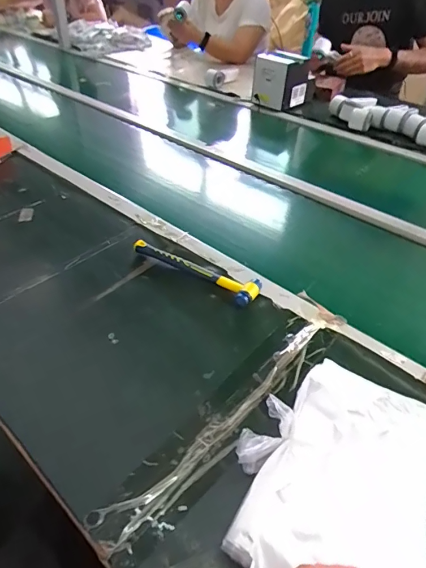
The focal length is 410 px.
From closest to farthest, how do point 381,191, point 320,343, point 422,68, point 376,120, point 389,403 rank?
point 389,403
point 320,343
point 376,120
point 422,68
point 381,191

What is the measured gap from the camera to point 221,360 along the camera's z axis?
59.0cm

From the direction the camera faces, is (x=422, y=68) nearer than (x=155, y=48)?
Yes

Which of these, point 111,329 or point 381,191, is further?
point 381,191

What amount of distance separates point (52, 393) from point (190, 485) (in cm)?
22.6

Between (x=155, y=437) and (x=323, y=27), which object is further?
(x=323, y=27)

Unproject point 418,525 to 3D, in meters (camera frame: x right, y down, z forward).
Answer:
(0.196, 0.230, 0.405)

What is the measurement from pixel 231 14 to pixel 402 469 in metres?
1.861

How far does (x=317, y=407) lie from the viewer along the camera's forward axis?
457 millimetres

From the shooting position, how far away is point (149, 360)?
58.9 cm

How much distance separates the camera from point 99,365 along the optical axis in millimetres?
584

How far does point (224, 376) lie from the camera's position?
57.2 cm

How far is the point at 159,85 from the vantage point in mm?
2122

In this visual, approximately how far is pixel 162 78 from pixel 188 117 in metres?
0.274

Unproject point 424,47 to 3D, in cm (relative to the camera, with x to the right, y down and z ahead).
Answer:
(73.6, -82.5, 142.9)

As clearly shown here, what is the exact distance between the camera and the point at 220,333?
2.052ft

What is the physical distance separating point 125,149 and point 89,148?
0.112 m

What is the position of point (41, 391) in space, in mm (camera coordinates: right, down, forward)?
(-234, 147, 557)

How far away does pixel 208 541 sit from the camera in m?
0.419

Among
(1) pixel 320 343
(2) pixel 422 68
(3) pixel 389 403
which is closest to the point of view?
(3) pixel 389 403

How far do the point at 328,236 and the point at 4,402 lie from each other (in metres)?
0.800

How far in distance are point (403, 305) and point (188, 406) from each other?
639 mm

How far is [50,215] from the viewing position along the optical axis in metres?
0.850
